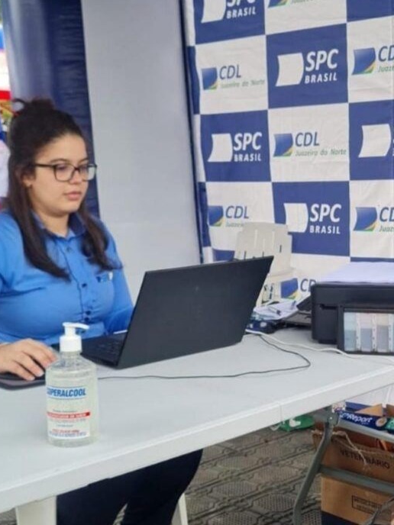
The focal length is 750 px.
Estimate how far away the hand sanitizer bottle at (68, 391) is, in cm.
114.2
